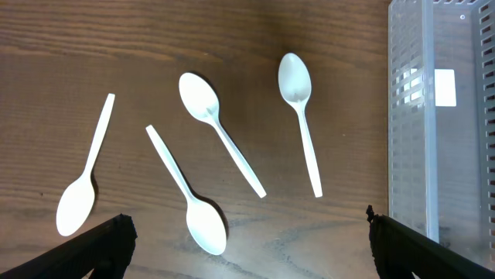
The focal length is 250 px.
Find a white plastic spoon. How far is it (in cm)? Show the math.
Position in the image: (295, 80)
Endpoints: (287, 53), (322, 193)
Apparent span = sqrt((322 - 287)^2 + (193 - 53)^2) = 144 px
Actual span ≈ 16.9 cm
Distance = focal length * actual span / apparent span = 250 * 16.9 / 144 = 29.3 cm
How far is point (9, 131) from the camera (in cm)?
30.7
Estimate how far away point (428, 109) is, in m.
0.213
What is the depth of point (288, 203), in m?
0.292
